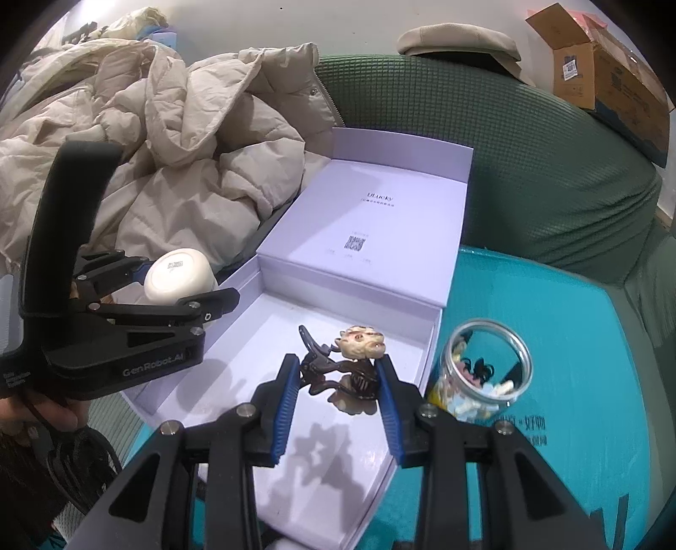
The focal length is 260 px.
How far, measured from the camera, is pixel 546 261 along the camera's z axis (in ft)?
1.31

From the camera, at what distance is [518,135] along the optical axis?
0.916 feet

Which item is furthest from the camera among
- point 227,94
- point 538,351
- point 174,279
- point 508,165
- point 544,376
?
point 508,165

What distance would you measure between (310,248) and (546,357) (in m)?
0.32

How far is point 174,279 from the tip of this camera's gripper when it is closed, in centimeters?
11.6

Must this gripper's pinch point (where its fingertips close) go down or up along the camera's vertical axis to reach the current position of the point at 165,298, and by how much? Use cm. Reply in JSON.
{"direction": "up", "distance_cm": 3.4}

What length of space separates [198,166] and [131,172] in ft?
0.36

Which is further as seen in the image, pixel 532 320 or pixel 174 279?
pixel 532 320

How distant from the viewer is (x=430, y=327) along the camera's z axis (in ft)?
0.81

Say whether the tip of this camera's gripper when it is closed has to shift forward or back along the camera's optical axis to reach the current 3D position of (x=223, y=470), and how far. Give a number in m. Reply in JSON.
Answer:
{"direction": "back", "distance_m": 0.081}

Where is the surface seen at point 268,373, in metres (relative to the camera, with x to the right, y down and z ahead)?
(-0.066, 0.080, 0.244)

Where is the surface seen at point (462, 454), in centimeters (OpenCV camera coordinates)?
(3.3, 4.2, 5.3)

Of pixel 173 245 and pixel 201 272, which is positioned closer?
pixel 201 272

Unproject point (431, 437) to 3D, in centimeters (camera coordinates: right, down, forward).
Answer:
(2.8, 4.2, 6.3)

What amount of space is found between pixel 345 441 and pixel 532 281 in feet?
1.18

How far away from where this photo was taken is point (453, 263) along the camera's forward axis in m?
0.25

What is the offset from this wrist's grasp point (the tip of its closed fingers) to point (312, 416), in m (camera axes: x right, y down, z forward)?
(-0.020, 0.072, 0.082)

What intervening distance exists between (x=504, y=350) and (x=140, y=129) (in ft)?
1.87

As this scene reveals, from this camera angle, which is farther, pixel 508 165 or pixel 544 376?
pixel 508 165

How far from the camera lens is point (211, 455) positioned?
0.173ft

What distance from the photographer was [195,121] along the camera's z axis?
25.0 centimetres

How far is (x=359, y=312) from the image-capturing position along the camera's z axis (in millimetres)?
281

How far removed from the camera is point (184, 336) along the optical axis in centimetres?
10.9

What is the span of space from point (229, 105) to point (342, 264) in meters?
0.24

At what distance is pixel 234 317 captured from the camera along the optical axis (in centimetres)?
29.2

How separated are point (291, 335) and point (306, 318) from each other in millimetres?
29

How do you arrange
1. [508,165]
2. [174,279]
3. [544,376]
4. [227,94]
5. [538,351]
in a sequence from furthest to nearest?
[508,165] → [227,94] → [538,351] → [544,376] → [174,279]
